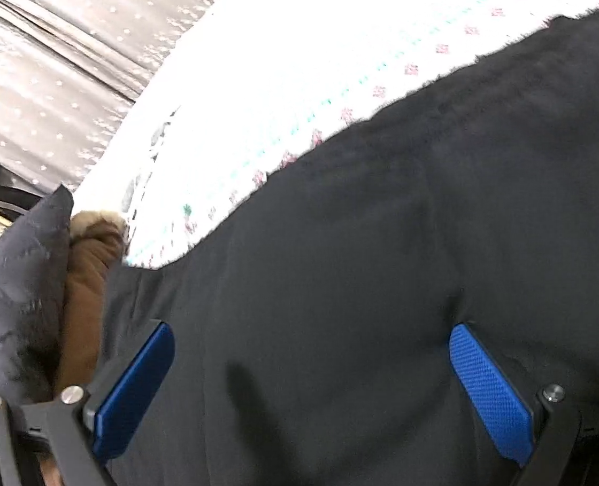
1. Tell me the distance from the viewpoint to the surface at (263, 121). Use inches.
The surface at (263, 121) sits about 10.6 inches away.
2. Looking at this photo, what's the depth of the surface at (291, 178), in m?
Close to 0.161 metres.
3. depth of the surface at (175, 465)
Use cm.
The surface at (175, 465) sits about 13.3 centimetres away.
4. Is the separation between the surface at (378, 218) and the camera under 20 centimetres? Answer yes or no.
yes
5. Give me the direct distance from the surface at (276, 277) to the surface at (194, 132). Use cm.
Roughly 31.8 centimetres in a straight line.
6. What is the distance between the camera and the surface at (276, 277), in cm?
About 13.4 centimetres from the camera.
